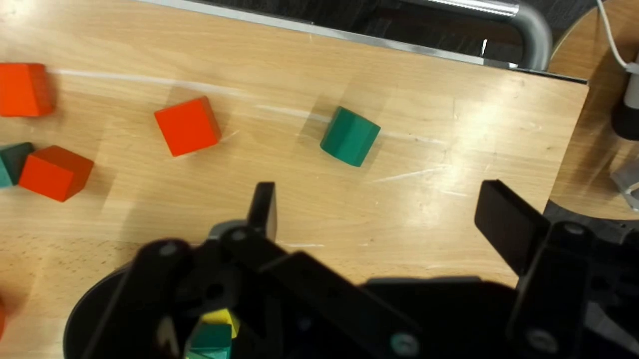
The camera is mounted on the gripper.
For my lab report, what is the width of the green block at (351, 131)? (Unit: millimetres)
40 mm
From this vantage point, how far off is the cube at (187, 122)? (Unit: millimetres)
284 mm
